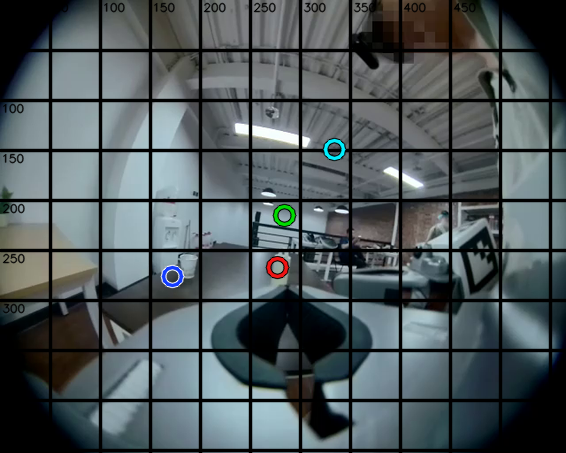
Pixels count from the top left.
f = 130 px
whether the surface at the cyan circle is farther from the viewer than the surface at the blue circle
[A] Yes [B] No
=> A
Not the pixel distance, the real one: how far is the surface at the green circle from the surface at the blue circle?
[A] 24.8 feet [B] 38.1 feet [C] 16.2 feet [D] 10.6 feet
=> C
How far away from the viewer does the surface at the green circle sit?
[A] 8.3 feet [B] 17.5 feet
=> B
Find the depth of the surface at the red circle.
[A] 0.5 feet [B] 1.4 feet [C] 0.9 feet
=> B
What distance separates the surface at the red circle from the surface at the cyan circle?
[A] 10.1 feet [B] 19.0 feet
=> A
